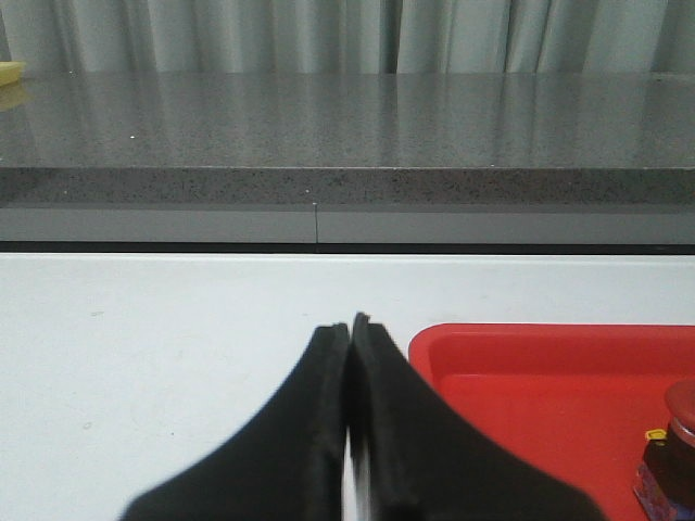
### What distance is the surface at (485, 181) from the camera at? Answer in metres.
Roughly 0.529 metres.

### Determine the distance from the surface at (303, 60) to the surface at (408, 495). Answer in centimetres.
Looks like 110.0 centimetres.

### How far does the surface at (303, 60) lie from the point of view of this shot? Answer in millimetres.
Close to 1086 millimetres.

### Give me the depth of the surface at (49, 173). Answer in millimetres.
Its depth is about 543 millimetres.

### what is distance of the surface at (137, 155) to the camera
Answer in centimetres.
Estimated at 57.4 centimetres.

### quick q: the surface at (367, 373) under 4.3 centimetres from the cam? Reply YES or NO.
NO

